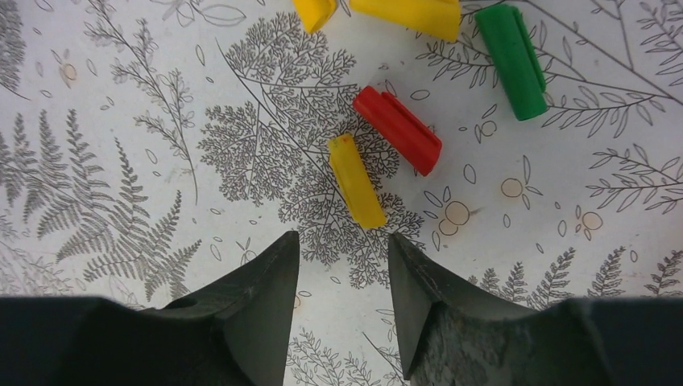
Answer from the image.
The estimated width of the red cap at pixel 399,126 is 1.4 centimetres.
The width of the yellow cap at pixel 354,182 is 1.3 centimetres.
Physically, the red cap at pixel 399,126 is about 4.0 centimetres in length.
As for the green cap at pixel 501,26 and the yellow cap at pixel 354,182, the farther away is the yellow cap.
